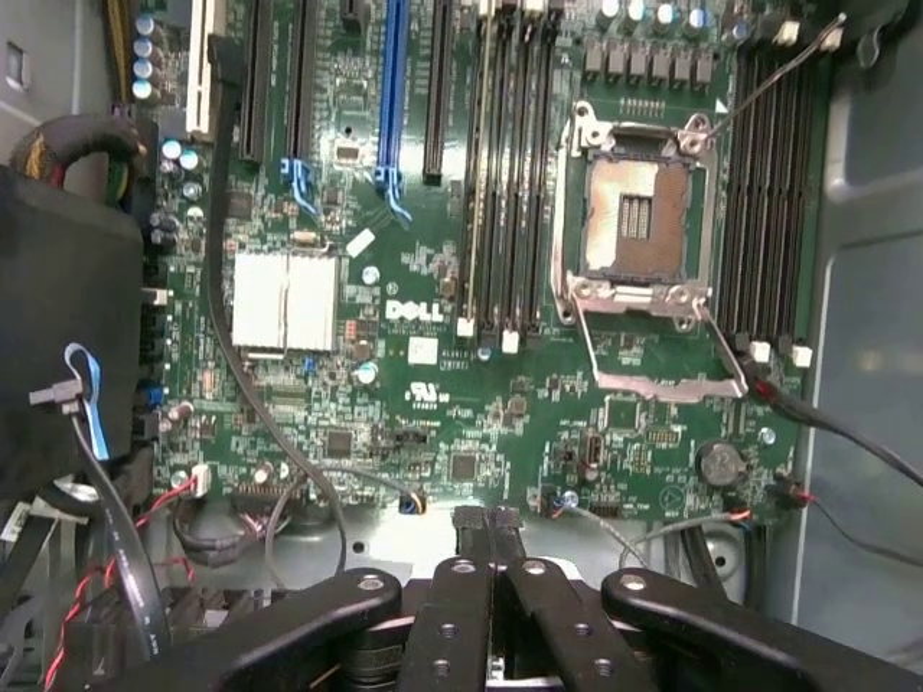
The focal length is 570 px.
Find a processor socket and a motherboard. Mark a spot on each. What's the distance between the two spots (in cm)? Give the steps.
Processor socket: at (636, 195), depth ≈ 26.5 cm
Motherboard: at (505, 265), depth ≈ 26.0 cm
Offset across the image ≈ 7.1 cm
Depth offset = 26.5 - 26.0 = 0.5 cm
Straight-line distance = √(offset across the image² + depth offset²) = √(7.1² + 0.5²) = 7.1 cm
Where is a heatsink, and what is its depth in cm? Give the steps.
Location: (283, 291)
Edge pixels: (234, 300), (336, 304)
Apparent span = √((336 - 234)² + (304 - 300)²) = 102 px
Real span ≈ 4.6 cm
Depth = focal length × real span / apparent span = 570 × 4.6 / 102 = 25.7 cm
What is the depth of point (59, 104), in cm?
21.6
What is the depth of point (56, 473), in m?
0.188
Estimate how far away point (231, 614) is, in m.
0.261
